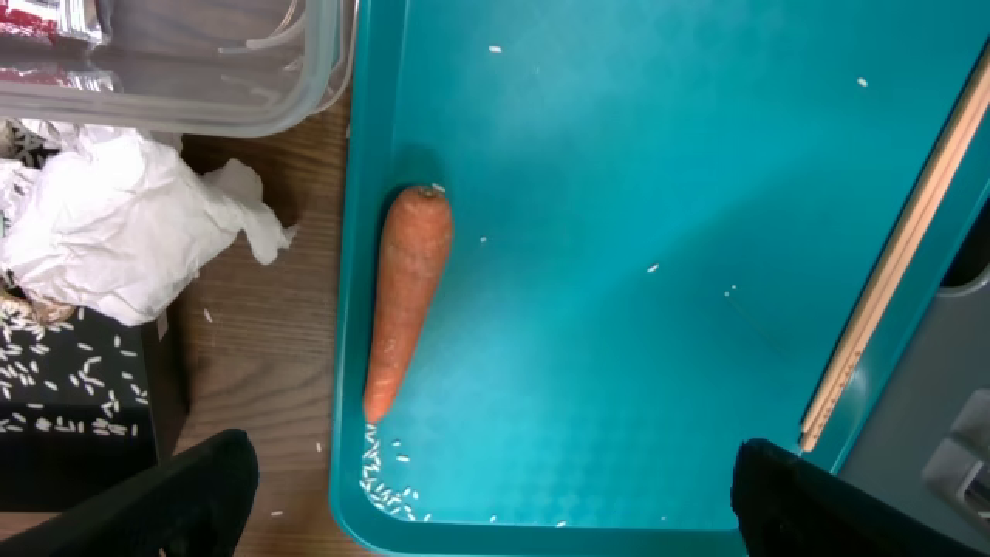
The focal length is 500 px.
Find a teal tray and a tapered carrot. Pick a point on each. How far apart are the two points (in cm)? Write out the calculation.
Teal tray: pixel (675, 161), depth ≈ 23.3 cm
Tapered carrot: pixel (418, 234), depth ≈ 20.7 cm
Offset in the image plane ≈ 12.1 cm
Depth offset = 23.3 − 20.7 = 2.6 cm
Distance = √(offset in the image plane² + depth offset²) = √(12.1² + 2.6²) = 12.4 cm
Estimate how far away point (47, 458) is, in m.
0.261
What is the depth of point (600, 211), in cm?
23.9
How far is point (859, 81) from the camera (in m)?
0.227
